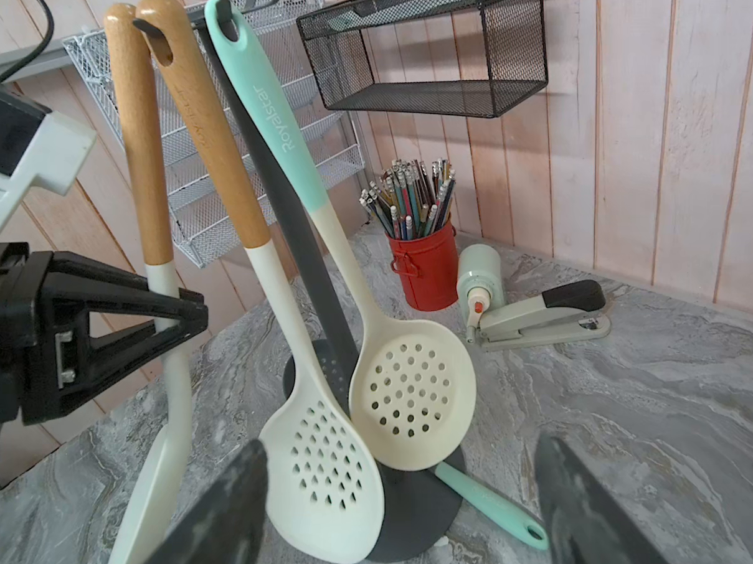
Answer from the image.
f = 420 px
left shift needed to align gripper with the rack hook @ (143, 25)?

Yes

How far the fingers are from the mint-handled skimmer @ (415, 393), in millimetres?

It measures 246 millimetres.

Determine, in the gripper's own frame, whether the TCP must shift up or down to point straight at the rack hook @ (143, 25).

You'd move up.

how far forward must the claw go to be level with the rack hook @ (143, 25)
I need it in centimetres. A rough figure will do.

Around 15 centimetres forward.

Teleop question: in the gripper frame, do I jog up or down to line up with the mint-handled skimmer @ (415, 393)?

It's down.

